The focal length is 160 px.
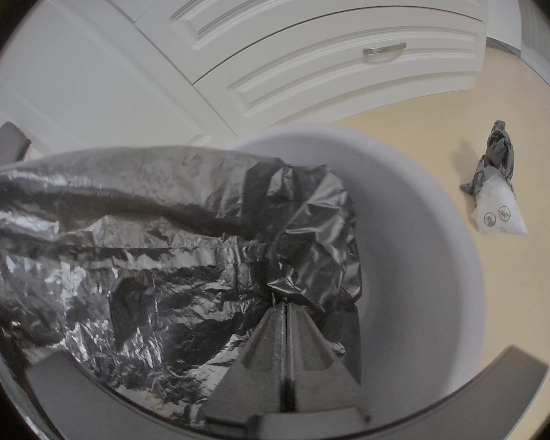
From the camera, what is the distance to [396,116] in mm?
312

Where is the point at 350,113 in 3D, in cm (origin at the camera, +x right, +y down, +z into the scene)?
(19.9, -28.7, 36.5)

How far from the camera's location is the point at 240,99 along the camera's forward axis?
305 mm

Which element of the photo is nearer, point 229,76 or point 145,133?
point 229,76

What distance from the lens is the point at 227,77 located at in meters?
0.256

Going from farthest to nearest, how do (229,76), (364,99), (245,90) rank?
(364,99), (245,90), (229,76)

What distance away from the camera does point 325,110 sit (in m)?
0.357

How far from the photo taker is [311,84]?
0.289 meters

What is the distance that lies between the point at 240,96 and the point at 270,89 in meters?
0.066

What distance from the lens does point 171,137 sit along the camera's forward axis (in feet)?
1.145

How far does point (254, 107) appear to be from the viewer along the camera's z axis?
32.9 centimetres

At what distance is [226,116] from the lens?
0.338 meters

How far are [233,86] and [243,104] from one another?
49mm

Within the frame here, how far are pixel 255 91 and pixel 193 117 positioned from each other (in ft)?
0.507

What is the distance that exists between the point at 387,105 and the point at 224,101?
42.1 cm

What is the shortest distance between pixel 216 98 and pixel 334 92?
0.869 ft

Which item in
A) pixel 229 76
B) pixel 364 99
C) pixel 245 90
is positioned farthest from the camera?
pixel 364 99

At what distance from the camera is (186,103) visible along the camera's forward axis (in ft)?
0.938

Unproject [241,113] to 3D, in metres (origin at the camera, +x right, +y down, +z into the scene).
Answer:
(-0.079, -0.246, 0.337)

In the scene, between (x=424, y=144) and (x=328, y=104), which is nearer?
(x=424, y=144)

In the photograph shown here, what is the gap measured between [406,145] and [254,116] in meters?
0.357

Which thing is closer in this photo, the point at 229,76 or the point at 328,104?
the point at 229,76

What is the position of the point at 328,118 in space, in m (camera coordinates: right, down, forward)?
(0.140, -0.270, 0.380)
